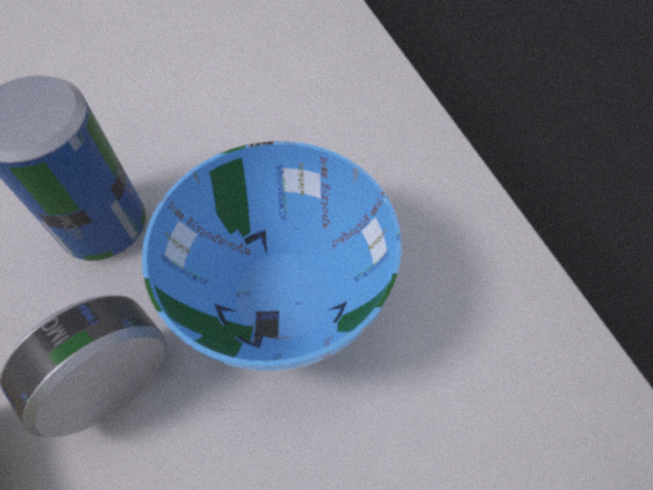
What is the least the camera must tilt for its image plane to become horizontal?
30°
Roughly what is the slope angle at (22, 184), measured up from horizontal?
90°
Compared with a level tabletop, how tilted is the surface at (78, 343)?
10°
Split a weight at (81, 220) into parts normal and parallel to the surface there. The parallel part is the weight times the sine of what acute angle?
90°
